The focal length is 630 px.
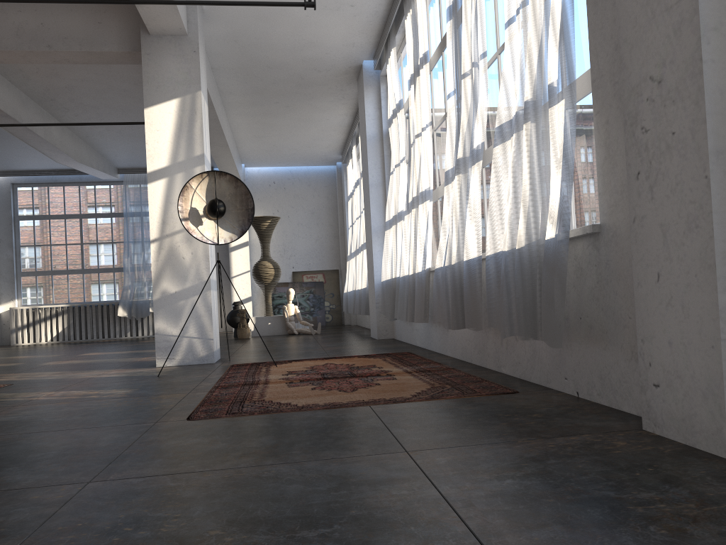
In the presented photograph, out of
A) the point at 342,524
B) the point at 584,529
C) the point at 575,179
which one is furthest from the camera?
the point at 575,179

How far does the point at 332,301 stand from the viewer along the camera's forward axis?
15.5m

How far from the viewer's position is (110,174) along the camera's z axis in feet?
46.0

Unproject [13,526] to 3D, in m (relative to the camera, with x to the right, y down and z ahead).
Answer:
(-1.03, 0.66, 1.72)

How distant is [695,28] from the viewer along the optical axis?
2028 millimetres

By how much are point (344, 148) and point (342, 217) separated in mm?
2139

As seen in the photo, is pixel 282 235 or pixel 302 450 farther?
pixel 282 235

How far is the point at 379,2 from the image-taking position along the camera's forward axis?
7201 mm

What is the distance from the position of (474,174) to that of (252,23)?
451cm

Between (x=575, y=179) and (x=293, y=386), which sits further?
(x=293, y=386)

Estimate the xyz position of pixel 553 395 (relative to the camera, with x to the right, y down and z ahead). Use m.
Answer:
(0.88, 0.59, 3.36)

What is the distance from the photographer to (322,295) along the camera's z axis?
15.5 meters

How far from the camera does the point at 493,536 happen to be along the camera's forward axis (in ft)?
4.78

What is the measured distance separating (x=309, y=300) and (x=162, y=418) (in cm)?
1211

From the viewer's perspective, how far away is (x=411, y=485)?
1896 mm

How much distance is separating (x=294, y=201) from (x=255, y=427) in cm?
1310

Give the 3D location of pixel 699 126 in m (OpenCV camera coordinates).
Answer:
(1.00, -0.52, 2.04)

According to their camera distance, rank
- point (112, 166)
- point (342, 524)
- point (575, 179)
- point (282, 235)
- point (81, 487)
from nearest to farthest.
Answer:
point (342, 524)
point (81, 487)
point (575, 179)
point (112, 166)
point (282, 235)

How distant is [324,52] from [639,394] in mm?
7162

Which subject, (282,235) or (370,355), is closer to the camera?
(370,355)

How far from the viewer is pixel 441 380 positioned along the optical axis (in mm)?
4158

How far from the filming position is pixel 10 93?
29.5 feet

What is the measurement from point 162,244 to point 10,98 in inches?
178
